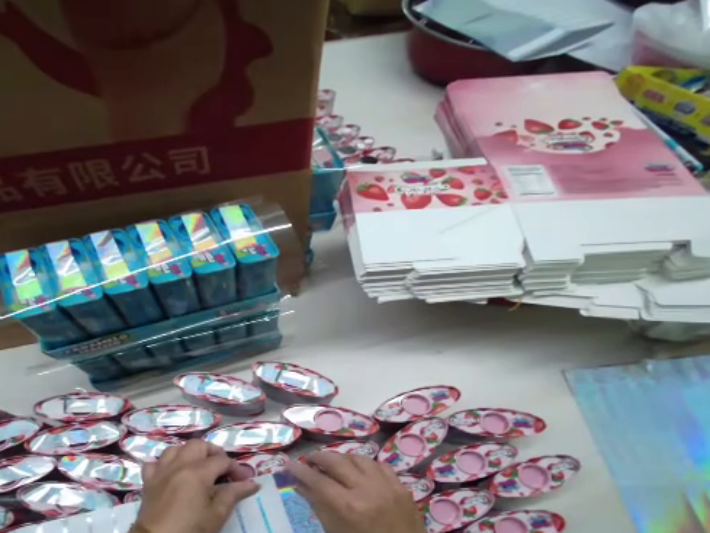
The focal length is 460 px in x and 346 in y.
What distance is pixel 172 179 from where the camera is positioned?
37.7cm

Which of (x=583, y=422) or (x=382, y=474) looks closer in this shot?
(x=382, y=474)

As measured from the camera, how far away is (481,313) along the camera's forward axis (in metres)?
0.616

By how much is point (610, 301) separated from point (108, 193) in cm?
48.1

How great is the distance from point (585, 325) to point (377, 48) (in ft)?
2.651

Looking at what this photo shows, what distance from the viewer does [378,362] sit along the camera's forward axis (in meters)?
0.540

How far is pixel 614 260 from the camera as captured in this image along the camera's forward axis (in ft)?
1.645

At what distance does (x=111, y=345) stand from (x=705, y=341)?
642 mm

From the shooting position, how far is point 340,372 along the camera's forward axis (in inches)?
20.47

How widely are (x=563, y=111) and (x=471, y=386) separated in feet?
1.414

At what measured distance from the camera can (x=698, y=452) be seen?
504mm

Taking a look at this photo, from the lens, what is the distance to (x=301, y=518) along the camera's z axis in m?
0.327

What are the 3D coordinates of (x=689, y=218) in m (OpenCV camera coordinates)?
(0.300, -0.046, 0.524)

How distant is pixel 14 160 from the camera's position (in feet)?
1.044

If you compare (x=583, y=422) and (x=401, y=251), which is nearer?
(x=401, y=251)

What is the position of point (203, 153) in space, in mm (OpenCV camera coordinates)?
(-116, -109, 372)

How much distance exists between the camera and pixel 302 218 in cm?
47.9

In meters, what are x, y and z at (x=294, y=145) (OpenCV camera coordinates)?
(-0.051, -0.118, 0.400)

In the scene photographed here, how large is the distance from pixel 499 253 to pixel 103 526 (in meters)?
0.473

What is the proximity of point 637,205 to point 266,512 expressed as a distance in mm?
510

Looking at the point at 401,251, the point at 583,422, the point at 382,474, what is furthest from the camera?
the point at 583,422

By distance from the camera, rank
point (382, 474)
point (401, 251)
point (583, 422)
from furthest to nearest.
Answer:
point (583, 422) > point (401, 251) > point (382, 474)
